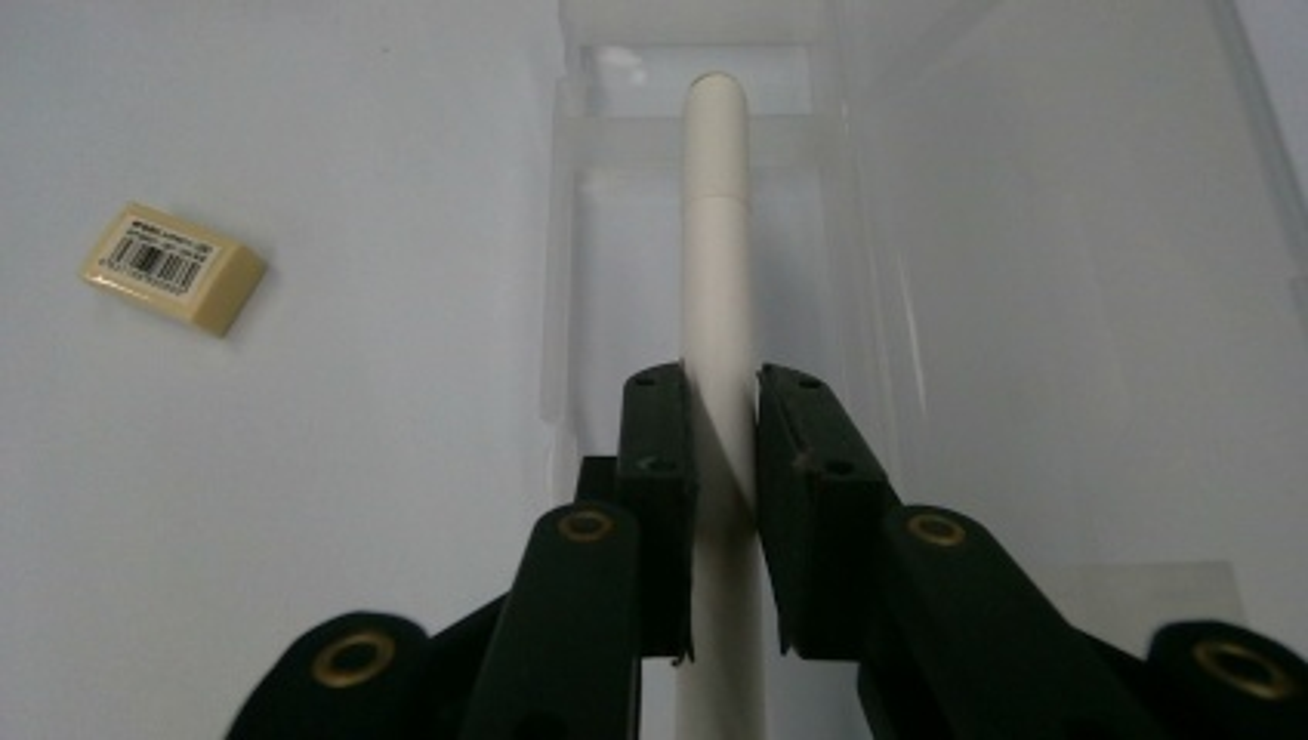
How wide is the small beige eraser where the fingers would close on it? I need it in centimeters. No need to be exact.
2
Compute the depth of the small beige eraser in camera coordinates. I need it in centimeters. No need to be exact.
16
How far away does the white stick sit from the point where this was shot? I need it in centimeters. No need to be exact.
8
